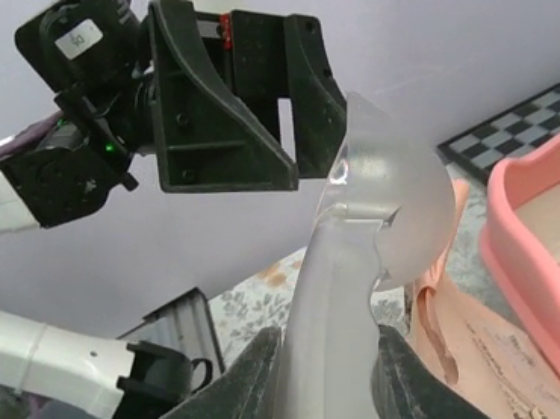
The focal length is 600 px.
[request] Where along the depth axis is the surface at (105, 9), counting from the camera? Tell me briefly.
[reply] The surface at (105, 9) sits 0.373 m from the camera.
[request] What's the camera depth reading for the surface at (317, 174)? Use a full sentence.
[reply] The surface at (317, 174) has a depth from the camera of 0.366 m.
[request] The surface at (136, 332) — depth? Use a full sentence.
[reply] Seen from the camera, the surface at (136, 332) lies at a depth of 0.907 m.
[request] In this image, which is closer: the surface at (21, 416) or the surface at (504, 310)? Use a full sentence.
[reply] Depth-wise, of the surface at (21, 416) and the surface at (504, 310), the nearer is the surface at (504, 310).
[request] how far is the surface at (21, 416) from the surface at (426, 183) in real life
Use a full sentence.
[reply] Between the surface at (426, 183) and the surface at (21, 416), the distance is 0.852 m.
[request] Please report the distance between the lens and the surface at (426, 183). Use a full sentence.
[reply] The distance between the lens and the surface at (426, 183) is 0.199 m.
[request] What's the z-distance of the surface at (512, 179) from the camera? Use a full sentence.
[reply] The camera is separated from the surface at (512, 179) by 0.557 m.
[request] Report the point-to-point distance between the surface at (504, 310) and the surface at (512, 179). Use a full sentence.
[reply] The vector from the surface at (504, 310) to the surface at (512, 179) has a length of 0.147 m.
